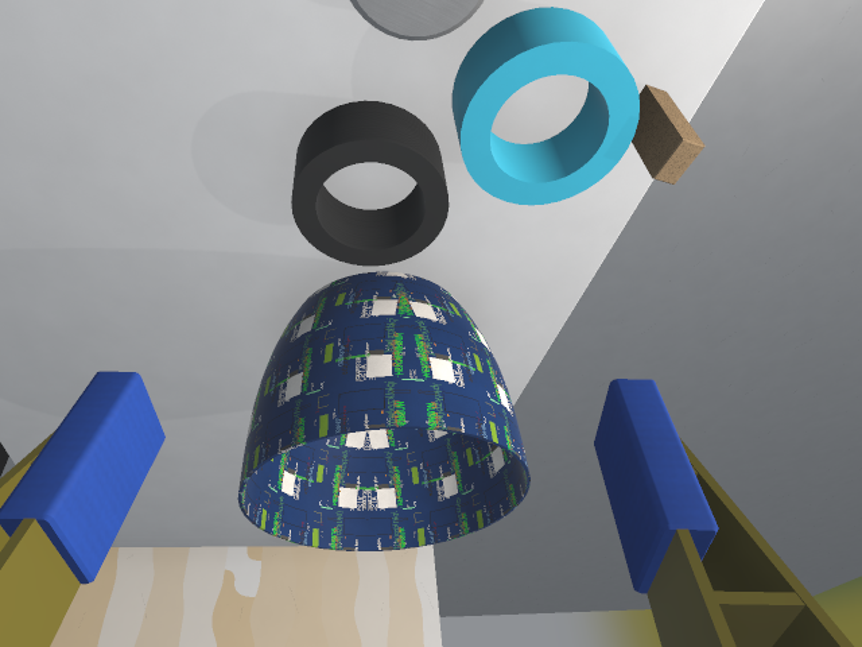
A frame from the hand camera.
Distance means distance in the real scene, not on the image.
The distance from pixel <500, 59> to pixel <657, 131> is 12.0 centimeters.
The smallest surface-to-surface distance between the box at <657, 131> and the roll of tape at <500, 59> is 1.5 centimeters.
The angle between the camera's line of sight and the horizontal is 40 degrees.
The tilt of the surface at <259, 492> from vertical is 1 degree.
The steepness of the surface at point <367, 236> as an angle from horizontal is 90 degrees.
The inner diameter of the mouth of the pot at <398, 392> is 22.6 centimeters.
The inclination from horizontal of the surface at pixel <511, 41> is 90 degrees.
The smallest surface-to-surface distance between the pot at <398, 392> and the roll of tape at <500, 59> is 11.1 centimeters.
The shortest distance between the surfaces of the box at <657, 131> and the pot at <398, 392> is 18.1 centimeters.
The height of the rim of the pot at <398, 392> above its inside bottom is 17.2 centimeters.
